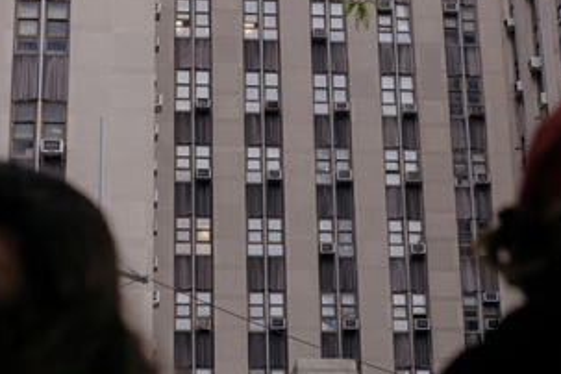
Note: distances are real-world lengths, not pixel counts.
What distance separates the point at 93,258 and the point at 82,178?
32.8 m

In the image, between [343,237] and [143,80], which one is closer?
[143,80]

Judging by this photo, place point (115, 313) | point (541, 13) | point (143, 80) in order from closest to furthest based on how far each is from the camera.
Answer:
point (115, 313), point (143, 80), point (541, 13)

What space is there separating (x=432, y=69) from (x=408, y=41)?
198cm

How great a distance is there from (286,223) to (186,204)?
4954 mm

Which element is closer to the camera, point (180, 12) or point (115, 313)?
point (115, 313)

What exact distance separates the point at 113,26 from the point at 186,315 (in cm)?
1916

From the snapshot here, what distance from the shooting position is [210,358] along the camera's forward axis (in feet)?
169

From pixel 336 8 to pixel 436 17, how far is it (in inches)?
209

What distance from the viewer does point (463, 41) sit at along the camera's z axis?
59.0m

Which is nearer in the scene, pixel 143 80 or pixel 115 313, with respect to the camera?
pixel 115 313

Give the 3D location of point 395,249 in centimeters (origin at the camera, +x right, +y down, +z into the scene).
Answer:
(563, 304, 5429)

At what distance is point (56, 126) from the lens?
3529cm

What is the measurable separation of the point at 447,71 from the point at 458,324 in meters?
14.0

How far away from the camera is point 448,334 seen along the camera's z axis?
170 feet

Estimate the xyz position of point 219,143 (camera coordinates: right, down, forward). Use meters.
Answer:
(-2.98, -2.13, 55.84)

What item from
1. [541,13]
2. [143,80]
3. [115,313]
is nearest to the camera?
[115,313]

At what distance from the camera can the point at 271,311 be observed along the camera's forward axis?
173 feet

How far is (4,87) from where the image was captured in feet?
117

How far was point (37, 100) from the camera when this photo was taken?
35517mm

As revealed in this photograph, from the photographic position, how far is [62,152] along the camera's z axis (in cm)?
3477

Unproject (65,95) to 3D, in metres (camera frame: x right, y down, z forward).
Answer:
(-6.64, -2.82, 35.65)

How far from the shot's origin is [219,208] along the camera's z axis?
54681 millimetres
